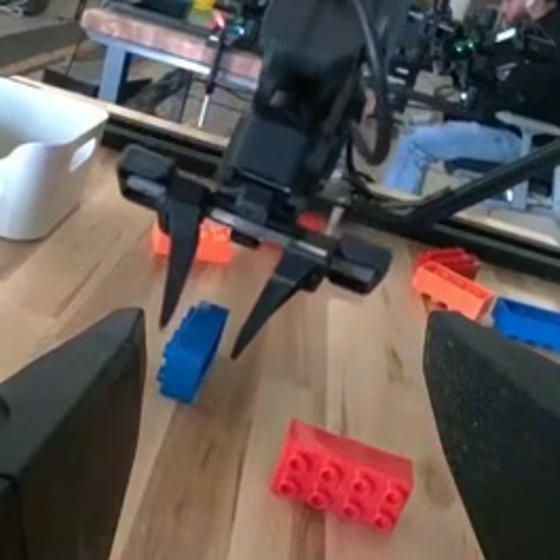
Would the orange block at (438,282) need a longer hook than the blue block at (191,349) to pull it in to the camera? Format: JSON -> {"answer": "yes"}
Tap the red block at (345,476) on its left side, camera view. Does the red block at (345,476) end up farther or closer, relative to the blue block at (191,349)? Format: JSON -> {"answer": "farther"}
On a slide of this picture viewed from its printed side, which way from the orange block at (438,282) is the blue block at (191,349), right or left? Format: JSON -> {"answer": "left"}
If you ran np.fliplr on the photo, which side would the orange block at (438,282) appear on, left or right? Format: JSON -> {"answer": "left"}
At a constant speed, which of the blue block at (191,349) or the orange block at (438,282) would the camera reach later if heading straight for it? Format: JSON -> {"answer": "the orange block"}
